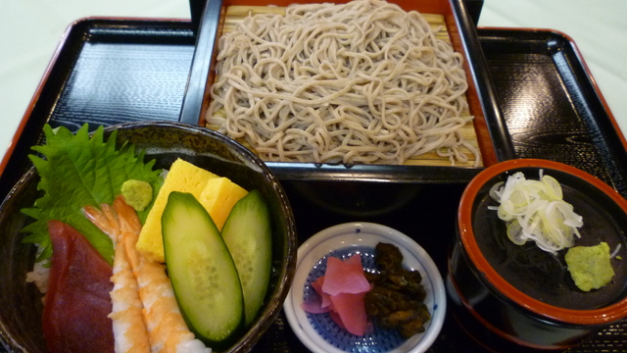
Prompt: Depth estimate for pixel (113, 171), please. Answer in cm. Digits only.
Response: 25.9

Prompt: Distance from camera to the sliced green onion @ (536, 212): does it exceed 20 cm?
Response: yes

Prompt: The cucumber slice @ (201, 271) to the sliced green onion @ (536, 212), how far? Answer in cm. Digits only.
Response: 16.4

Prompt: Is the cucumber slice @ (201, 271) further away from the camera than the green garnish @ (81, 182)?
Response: no

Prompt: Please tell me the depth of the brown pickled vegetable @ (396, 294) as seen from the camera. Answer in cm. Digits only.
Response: 28.2

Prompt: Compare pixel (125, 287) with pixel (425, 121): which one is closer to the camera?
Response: pixel (125, 287)

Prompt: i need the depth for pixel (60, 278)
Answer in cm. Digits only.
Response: 22.8

